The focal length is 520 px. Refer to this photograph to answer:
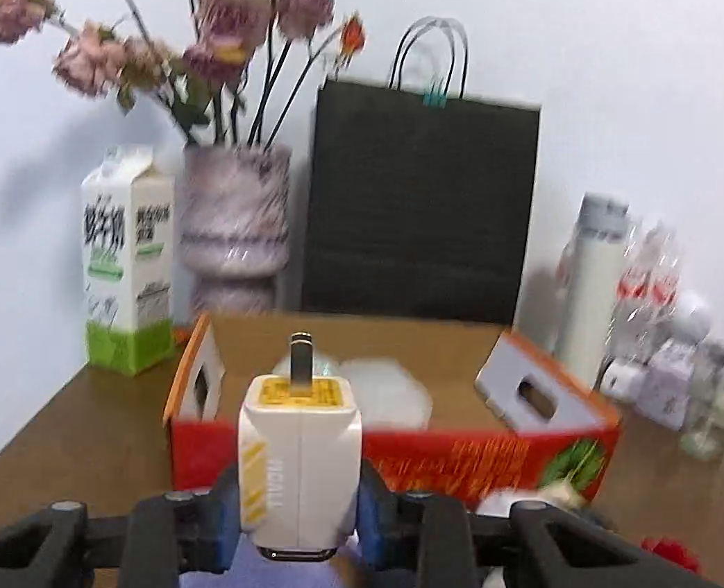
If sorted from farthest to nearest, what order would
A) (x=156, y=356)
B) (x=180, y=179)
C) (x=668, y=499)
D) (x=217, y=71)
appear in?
1. (x=180, y=179)
2. (x=156, y=356)
3. (x=217, y=71)
4. (x=668, y=499)

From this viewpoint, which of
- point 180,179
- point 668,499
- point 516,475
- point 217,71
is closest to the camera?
point 516,475

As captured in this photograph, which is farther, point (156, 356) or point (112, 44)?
point (156, 356)

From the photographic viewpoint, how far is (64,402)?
1.359ft

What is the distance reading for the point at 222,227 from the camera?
0.54m

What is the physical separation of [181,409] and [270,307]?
29.9 cm

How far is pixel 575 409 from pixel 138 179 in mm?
445

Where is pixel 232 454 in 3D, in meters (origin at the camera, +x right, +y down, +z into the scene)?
(-0.077, 0.097, 0.295)

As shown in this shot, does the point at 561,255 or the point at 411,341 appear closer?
the point at 411,341

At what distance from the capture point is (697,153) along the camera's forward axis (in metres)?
0.67

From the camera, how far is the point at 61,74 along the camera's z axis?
15.25 inches

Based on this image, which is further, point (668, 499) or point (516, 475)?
point (668, 499)

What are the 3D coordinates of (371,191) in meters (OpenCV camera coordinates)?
(0.011, -0.111, 0.559)

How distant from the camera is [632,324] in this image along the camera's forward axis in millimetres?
673

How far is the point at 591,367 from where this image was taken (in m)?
0.58

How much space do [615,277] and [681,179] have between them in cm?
27.9

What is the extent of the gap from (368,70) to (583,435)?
0.50m

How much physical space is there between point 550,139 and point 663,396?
361mm

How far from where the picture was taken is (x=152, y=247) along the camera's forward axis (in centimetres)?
48.7

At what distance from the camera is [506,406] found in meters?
0.50

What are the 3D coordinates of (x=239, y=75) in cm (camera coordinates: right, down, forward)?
(-11.0, -21.0, 45.2)

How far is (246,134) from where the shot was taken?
59.9cm

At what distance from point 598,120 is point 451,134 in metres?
0.27
